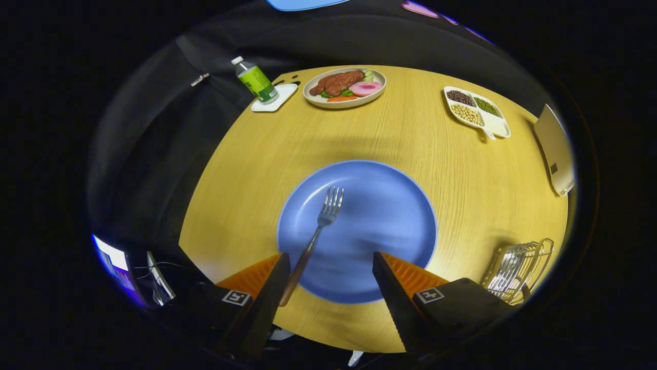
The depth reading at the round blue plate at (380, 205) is 22 cm.
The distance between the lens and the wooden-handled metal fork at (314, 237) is 22 cm.
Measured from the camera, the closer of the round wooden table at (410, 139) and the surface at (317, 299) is the surface at (317, 299).
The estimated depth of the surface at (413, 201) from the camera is 20 cm.
